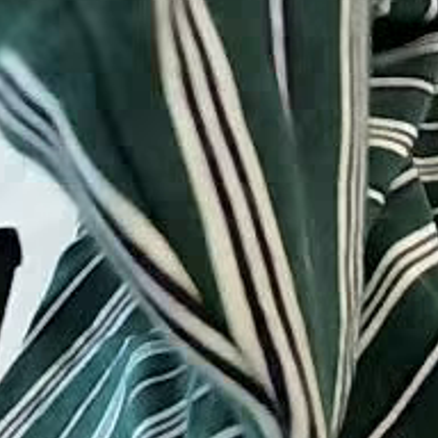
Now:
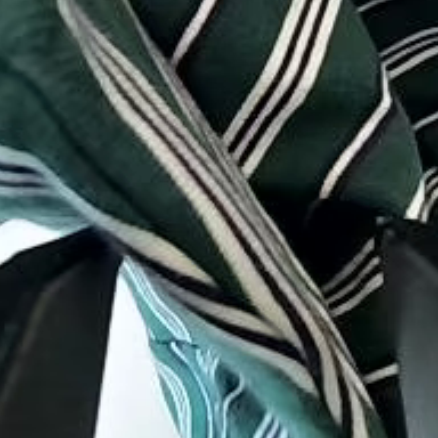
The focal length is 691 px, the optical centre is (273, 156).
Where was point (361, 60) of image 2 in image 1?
moved
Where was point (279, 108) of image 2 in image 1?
moved
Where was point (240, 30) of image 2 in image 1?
moved
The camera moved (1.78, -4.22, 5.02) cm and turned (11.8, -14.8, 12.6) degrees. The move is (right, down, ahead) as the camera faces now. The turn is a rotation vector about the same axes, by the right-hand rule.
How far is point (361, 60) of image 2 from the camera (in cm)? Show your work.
Match in image 1: it moved, so can't triangulate
Depth by eye ≈ 10.8 cm
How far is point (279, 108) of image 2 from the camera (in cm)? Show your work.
Match in image 1: it moved, so can't triangulate
Depth by eye ≈ 10.3 cm
